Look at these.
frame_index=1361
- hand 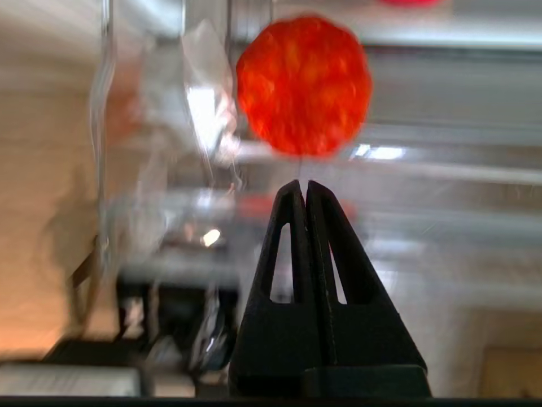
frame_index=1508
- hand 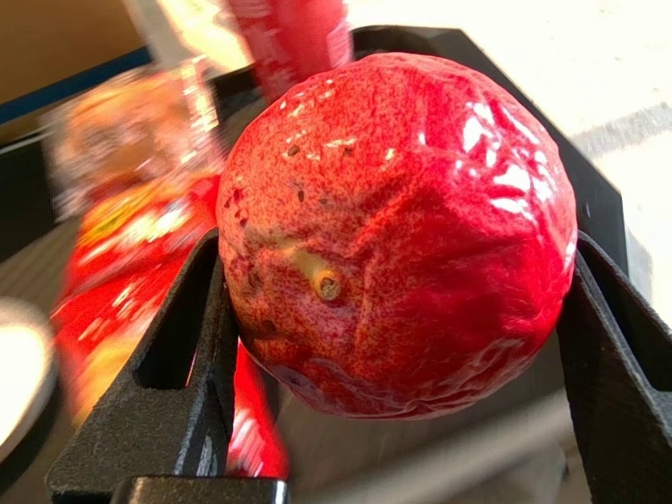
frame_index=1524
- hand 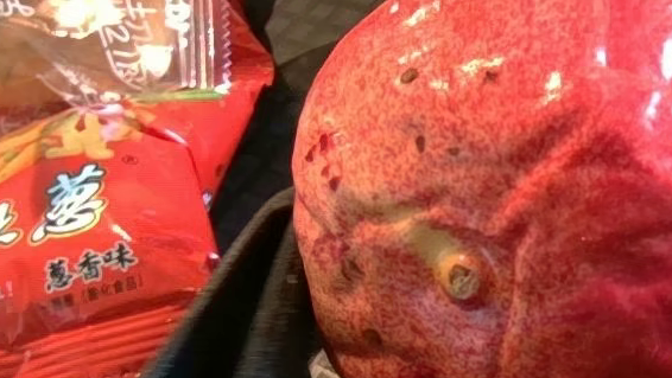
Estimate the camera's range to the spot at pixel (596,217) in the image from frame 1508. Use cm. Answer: approximately 23.5 centimeters
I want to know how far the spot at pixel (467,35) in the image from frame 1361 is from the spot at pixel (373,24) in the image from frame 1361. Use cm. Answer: approximately 6.9 centimeters
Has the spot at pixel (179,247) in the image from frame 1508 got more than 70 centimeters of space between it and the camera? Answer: no
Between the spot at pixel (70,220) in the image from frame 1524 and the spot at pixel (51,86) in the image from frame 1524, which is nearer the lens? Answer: the spot at pixel (70,220) in the image from frame 1524
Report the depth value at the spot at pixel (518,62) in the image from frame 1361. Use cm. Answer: approximately 28.1 centimeters
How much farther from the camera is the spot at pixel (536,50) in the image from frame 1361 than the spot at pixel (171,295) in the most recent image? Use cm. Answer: 9.2 centimeters
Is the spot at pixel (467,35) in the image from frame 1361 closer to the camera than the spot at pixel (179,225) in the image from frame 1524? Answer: no
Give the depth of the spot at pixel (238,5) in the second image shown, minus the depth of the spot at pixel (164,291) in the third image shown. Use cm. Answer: 13.2 centimeters
